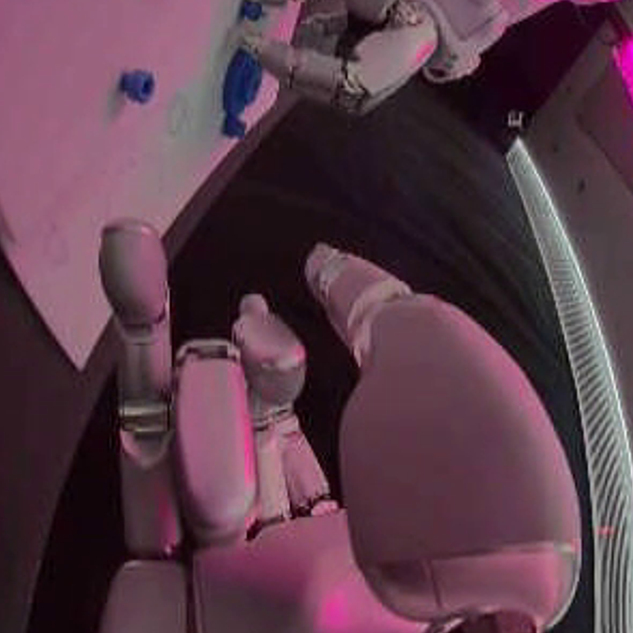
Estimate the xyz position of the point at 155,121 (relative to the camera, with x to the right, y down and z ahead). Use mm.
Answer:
(-108, -105, 162)

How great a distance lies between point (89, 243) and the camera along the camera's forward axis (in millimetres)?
142

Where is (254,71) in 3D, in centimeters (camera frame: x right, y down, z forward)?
(-6.4, -19.3, 24.6)

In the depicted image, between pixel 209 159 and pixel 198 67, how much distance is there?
4.12 inches

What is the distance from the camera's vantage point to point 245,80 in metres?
0.244

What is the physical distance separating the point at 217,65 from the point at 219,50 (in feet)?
0.038

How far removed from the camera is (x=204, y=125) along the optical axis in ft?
0.777

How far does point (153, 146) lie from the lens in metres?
0.173

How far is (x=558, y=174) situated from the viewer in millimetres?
1939

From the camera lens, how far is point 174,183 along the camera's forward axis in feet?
0.749

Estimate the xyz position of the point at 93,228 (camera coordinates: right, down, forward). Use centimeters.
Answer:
(-13.3, -4.4, 14.2)

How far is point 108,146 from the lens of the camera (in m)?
0.128

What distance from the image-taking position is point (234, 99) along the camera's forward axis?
24.9 cm

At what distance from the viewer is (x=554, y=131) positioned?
6.551 feet

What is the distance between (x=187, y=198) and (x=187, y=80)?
10.8 centimetres
